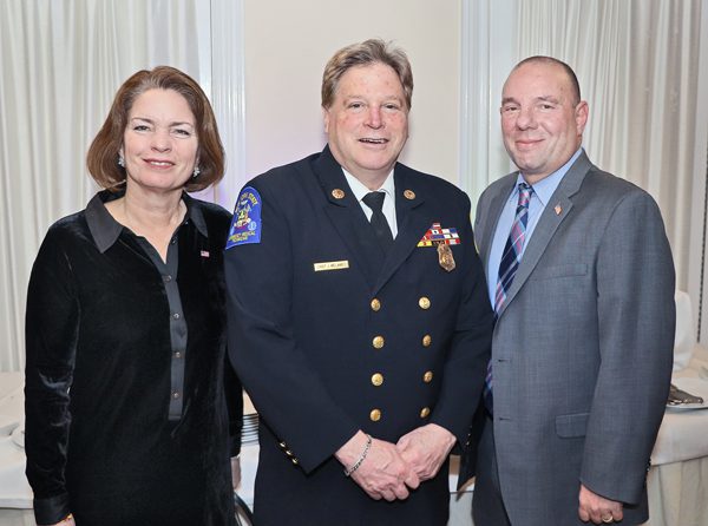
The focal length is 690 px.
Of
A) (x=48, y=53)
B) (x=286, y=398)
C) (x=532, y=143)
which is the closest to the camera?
(x=286, y=398)

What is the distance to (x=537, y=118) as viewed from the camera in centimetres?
198

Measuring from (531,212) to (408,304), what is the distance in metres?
0.52

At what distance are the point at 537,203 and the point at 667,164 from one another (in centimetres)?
215

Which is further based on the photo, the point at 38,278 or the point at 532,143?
the point at 532,143

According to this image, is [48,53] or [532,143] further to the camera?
[48,53]

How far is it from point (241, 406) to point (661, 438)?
58.0 inches

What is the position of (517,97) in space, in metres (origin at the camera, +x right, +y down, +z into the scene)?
(0.48, -0.49, 2.02)

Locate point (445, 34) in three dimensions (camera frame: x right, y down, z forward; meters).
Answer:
(0.46, -1.15, 3.45)

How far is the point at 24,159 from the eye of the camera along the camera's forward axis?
3.29m

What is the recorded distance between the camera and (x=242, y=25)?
3266mm

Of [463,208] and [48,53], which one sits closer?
[463,208]

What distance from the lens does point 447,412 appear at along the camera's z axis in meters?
1.82

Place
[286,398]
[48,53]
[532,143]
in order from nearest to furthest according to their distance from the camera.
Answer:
[286,398] < [532,143] < [48,53]

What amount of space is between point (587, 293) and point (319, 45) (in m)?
2.07

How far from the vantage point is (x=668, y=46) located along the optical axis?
368 centimetres

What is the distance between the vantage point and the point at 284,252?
68.0 inches

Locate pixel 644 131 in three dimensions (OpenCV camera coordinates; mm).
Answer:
(1575, -713, 3725)

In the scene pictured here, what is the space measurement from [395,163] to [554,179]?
0.46 meters

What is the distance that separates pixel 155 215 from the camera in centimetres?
184

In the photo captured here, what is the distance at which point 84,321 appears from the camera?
66.6 inches

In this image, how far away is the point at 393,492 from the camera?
1697 mm

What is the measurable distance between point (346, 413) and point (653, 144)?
279 centimetres
